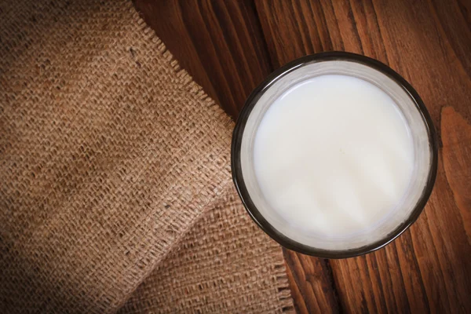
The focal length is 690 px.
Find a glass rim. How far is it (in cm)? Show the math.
Position in the image: (246, 194)
Edges: (235, 188), (432, 122)
Span in the image = √((432 - 235)² + (188 - 122)²) = 208 px
True span ≈ 8.0 cm
Distance = focal length × true span / span in the image = 690 × 8.0 / 208 = 26.5 cm
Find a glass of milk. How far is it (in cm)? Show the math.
Position in the image: (334, 155)
Edges: (249, 212), (418, 97)
Span in the image = √((418 - 249)² + (212 - 97)²) = 204 px
True span ≈ 8.0 cm
Distance = focal length × true span / span in the image = 690 × 8.0 / 204 = 27.1 cm
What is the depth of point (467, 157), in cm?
29.0
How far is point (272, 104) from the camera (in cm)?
27.1
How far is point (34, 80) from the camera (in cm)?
28.9
